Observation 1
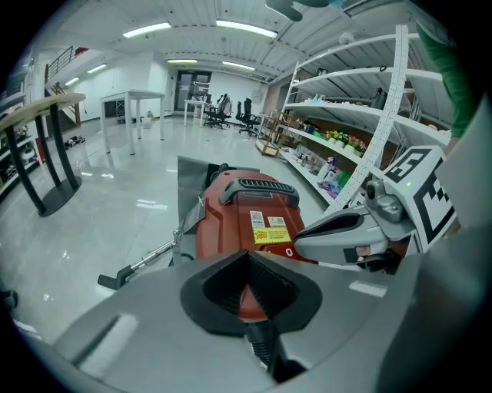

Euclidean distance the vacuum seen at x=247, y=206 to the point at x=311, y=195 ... 1.28 m
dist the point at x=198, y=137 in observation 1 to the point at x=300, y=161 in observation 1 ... 1.92 m
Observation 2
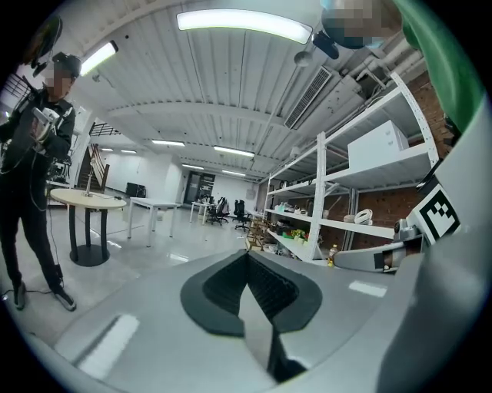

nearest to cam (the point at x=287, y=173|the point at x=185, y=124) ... The point at x=287, y=173
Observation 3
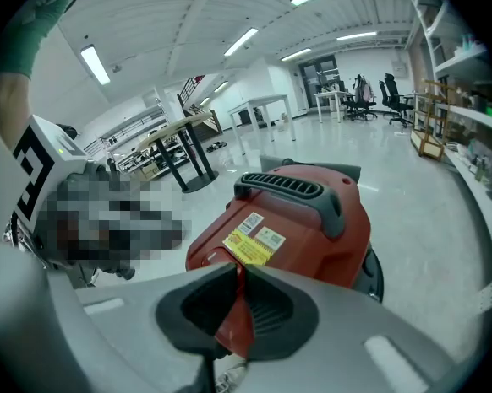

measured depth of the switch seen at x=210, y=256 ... 0.13 m
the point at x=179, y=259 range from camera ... 0.67 m
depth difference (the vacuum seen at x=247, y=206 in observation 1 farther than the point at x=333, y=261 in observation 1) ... 0.09 m
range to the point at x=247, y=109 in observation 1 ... 3.29 m
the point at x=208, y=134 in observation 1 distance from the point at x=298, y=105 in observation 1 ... 2.04 m
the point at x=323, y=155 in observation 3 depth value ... 1.25 m
